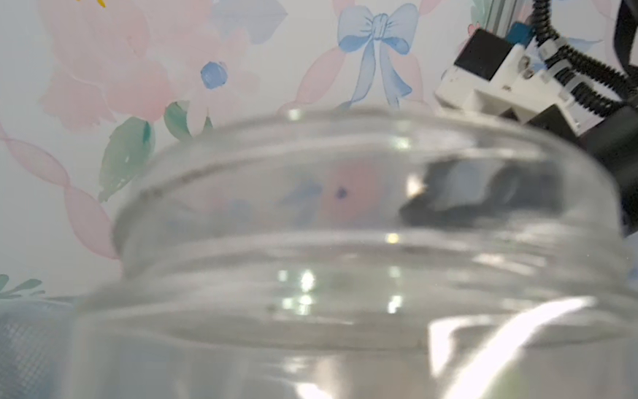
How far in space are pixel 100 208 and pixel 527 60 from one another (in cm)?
44.2

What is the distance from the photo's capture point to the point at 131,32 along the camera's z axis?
504 mm

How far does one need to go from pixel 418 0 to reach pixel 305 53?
194mm

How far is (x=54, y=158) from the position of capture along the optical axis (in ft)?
1.646

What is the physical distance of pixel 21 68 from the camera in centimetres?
46.4

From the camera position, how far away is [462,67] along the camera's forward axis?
11.58 inches

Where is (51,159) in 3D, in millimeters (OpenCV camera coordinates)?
(-249, -30, 499)

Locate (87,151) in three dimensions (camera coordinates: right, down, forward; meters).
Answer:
(-0.223, -0.039, 0.516)

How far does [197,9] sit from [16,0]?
0.501ft

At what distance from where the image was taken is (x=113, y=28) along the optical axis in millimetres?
495

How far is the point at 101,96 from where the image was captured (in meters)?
0.507

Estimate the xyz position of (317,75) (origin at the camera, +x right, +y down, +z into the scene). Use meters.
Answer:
(0.002, -0.141, 0.650)

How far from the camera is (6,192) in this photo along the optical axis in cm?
48.7

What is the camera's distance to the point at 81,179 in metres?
0.523

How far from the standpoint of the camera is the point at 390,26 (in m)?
0.693
